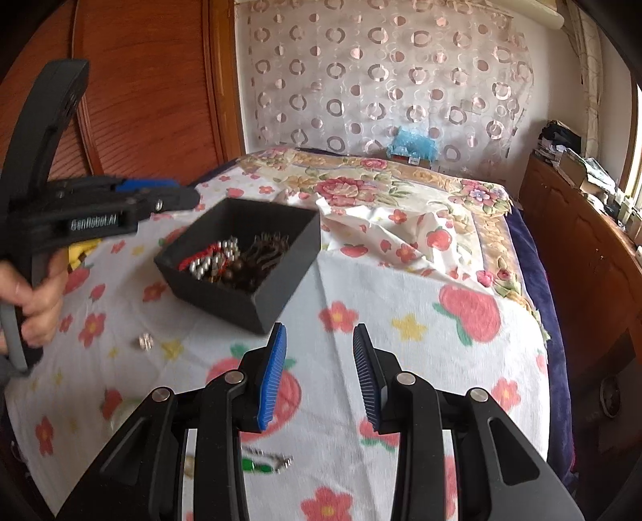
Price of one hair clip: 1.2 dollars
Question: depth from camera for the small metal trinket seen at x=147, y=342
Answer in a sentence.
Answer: The distance from the camera to the small metal trinket seen at x=147, y=342 is 19.4 centimetres.

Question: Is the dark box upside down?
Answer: No, its open side faces up.

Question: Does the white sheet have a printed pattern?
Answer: Yes, it is printed with flowers and fruit.

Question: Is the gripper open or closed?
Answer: The gripper is open.

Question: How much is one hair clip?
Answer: One hair clip costs 1.2 dollars.

